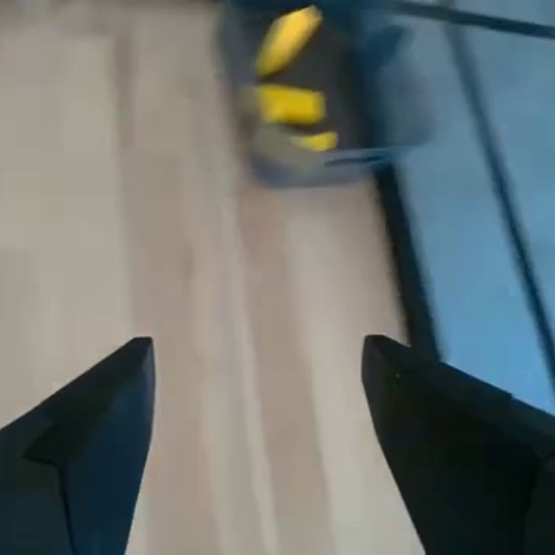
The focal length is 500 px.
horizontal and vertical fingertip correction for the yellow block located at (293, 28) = right: 5.5 cm; up: 10.5 cm
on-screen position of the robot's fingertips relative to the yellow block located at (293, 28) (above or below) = below
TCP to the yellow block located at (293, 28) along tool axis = 37.1 cm
